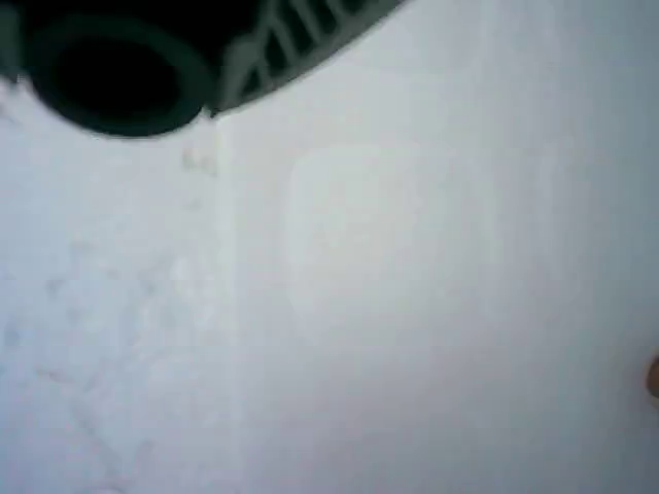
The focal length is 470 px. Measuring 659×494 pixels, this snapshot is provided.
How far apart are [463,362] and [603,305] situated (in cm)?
8.7

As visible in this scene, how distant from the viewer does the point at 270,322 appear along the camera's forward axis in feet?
0.875

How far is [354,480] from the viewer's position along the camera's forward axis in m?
0.277

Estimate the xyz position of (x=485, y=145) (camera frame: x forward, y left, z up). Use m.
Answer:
(0.260, -0.090, 0.052)

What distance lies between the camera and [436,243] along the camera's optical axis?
265mm

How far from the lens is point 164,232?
26.0 cm

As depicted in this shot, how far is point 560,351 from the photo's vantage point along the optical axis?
272mm

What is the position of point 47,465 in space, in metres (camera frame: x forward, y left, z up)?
(0.271, 0.160, -0.131)

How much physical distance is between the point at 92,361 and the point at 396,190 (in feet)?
0.648

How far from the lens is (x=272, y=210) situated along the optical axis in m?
0.261

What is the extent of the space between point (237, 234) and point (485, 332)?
0.501 feet

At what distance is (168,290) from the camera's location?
0.264 metres

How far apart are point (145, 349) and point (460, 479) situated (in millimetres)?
200

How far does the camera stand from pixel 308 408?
272 mm
